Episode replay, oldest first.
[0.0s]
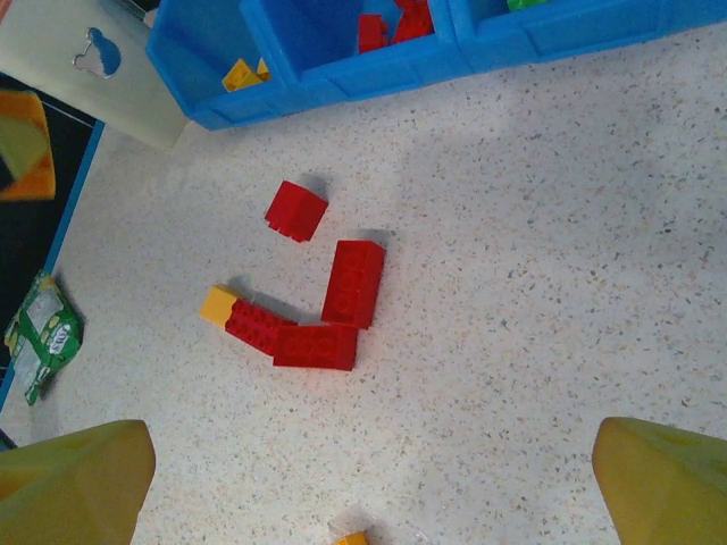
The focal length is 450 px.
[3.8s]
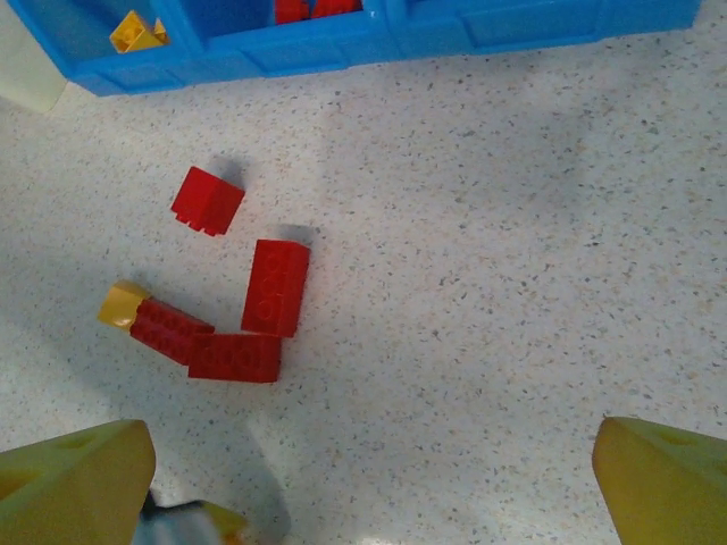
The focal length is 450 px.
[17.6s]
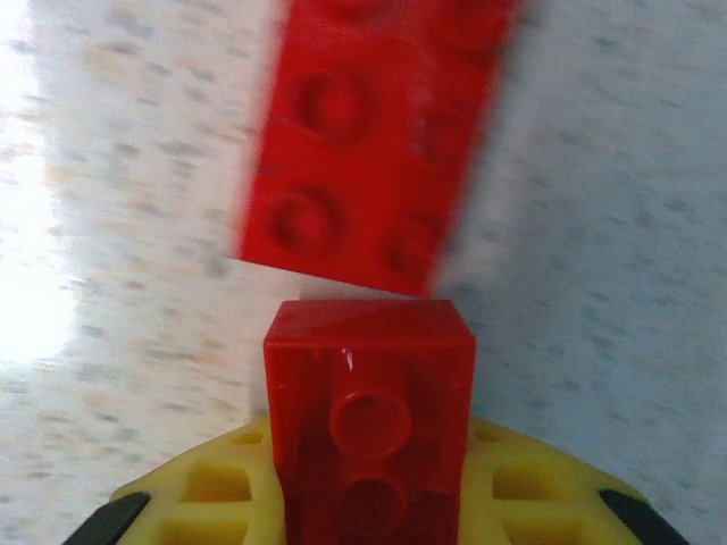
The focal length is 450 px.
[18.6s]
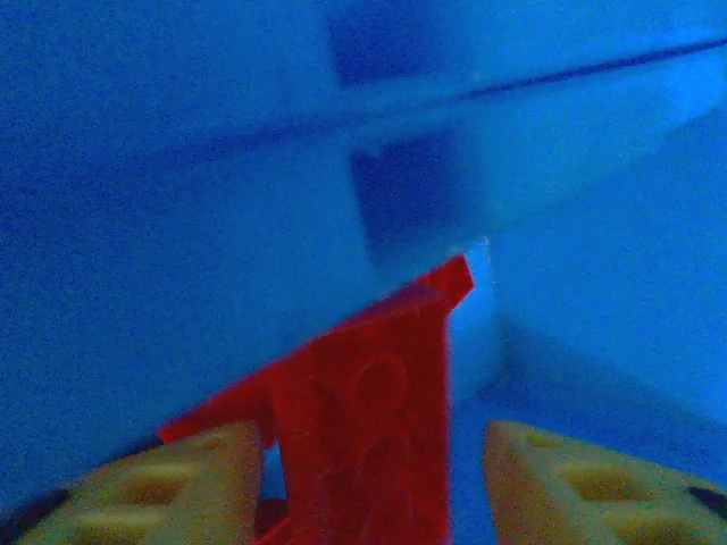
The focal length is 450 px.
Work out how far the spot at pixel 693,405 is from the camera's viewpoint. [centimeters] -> 16.9 cm
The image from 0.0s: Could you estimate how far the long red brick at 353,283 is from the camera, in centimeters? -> 32.5 cm
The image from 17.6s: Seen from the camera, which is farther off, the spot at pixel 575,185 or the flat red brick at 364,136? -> The spot at pixel 575,185
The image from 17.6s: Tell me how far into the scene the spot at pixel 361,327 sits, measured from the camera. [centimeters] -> 6.9 cm
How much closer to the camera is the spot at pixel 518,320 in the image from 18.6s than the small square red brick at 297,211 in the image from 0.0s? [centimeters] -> 15.0 cm
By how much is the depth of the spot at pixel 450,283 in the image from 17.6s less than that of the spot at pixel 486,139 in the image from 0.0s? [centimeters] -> 22.8 cm
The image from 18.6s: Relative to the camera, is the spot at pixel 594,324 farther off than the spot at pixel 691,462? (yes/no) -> Yes
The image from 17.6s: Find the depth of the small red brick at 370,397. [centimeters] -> 6.5 cm
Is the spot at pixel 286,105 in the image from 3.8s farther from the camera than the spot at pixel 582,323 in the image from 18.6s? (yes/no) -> Yes
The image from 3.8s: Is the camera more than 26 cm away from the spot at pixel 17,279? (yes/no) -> Yes
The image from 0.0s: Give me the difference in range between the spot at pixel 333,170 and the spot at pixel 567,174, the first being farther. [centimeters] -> 11.8 cm
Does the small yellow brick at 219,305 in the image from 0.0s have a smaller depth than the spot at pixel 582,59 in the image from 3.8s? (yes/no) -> No
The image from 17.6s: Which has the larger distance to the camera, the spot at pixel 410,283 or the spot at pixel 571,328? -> The spot at pixel 571,328
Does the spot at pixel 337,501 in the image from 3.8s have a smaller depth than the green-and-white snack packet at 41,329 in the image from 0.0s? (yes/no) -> Yes
